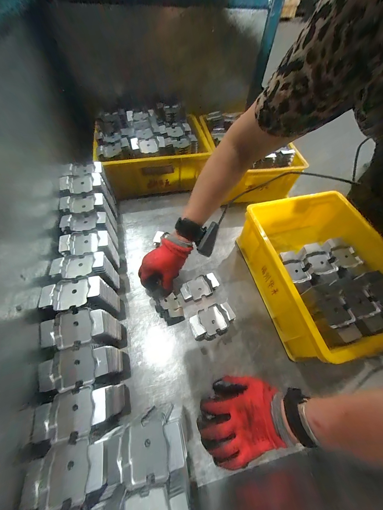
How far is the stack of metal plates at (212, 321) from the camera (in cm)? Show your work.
Edges: (191, 332), (233, 312)
Physical span ≈ 10.0 cm
Span in pixels = sqrt((233 - 191)^2 + (332 - 312)^2) = 47 px
Focal length ≈ 190 px
Depth = focal length * physical span / span in pixels = 190 * 10.0 / 47 = 40.4 cm
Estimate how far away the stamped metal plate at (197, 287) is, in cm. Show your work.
Edges: (182, 296), (217, 280)
Physical span ≈ 9.4 cm
Span in pixels = sqrt((217 - 182)^2 + (296 - 280)^2) = 38 px
Depth = focal length * physical span / span in pixels = 190 * 9.4 / 38 = 47.0 cm
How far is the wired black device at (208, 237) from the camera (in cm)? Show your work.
Edges: (214, 221), (202, 255)
Physical span ≈ 7.5 cm
Span in pixels = sqrt((214 - 202)^2 + (255 - 221)^2) = 36 px
Depth = focal length * physical span / span in pixels = 190 * 7.5 / 36 = 39.6 cm
